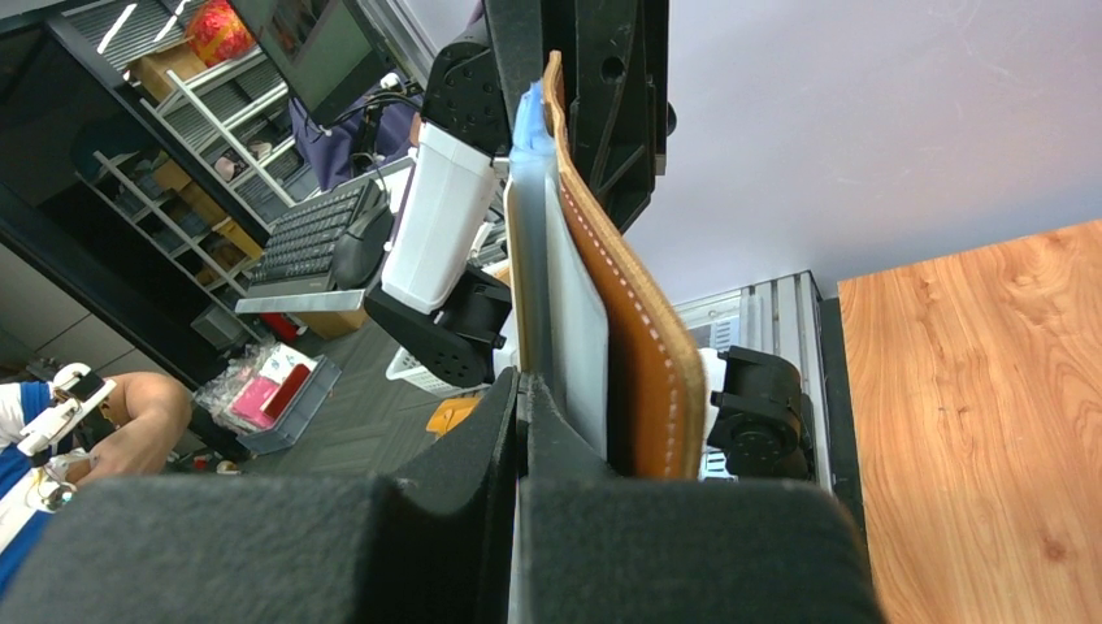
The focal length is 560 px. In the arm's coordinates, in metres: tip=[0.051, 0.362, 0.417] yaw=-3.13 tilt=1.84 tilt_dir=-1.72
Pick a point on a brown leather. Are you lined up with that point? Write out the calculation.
Brown leather: pixel (655, 371)
Spot straight below the gripper: below the picture
Offset right in the picture ≈ 0.039 m
Offset up in the picture ≈ -0.038 m (as if seen from straight overhead; perspective puts the point's pixel above the landing spot)
Picture right, in the arm's axes = (cos(yaw), sin(yaw)) = (cos(-3.13), sin(-3.13)) = (-1.000, -0.012)
Picture up, in the arm's axes = (-sin(yaw), cos(yaw)) = (0.012, -1.000)
Move = offset right · picture right + offset up · picture up = 0.039 · (-1.000, -0.012) + (-0.038) · (0.012, -1.000) = (-0.039, 0.038) m
New position = tip + move = (0.051, 0.362) + (-0.039, 0.038) = (0.012, 0.400) m
Length of the move = √((-0.039)² + 0.038²) = 0.054 m
Lined up (within 0.02 m)? 0.054 ≥ 0.02, so no
